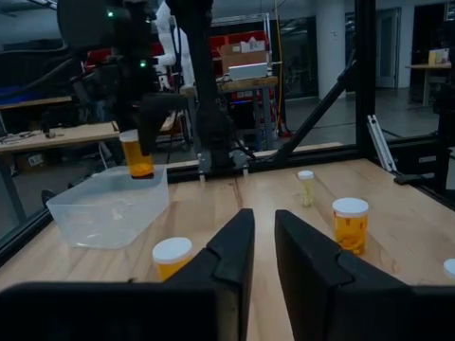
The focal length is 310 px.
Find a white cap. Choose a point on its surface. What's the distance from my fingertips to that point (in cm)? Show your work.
Where the fingertips would meet: pixel (269, 227), depth ≈ 11.0 cm
White cap: pixel (172, 250), depth ≈ 34.7 cm
Forward = object depth - fingertip depth = 34.7 - 11.0 = 23.7 cm
Right of the fingertips ≈ -8.7 cm
Down from the fingertips ≈ 6.8 cm
Total distance = √(forward² + right² + down²) = √(23.7² + (-8.7)² + 6.8²) = 26.1 cm
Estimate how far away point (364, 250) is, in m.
0.416
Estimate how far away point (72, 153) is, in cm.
462.1
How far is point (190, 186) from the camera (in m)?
0.732
